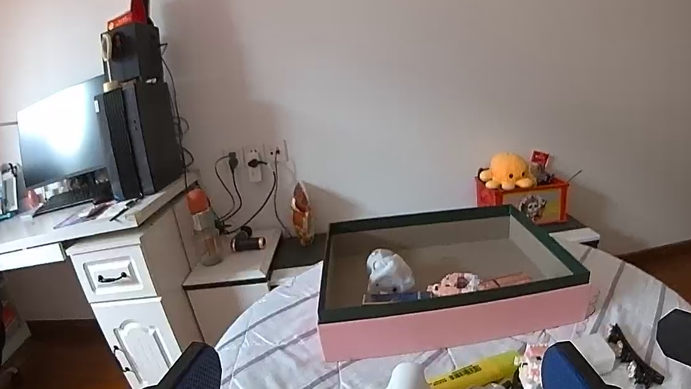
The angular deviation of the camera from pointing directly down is 74 deg.
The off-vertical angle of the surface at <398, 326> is 3 deg.
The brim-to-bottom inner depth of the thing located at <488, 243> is 4.9 cm.
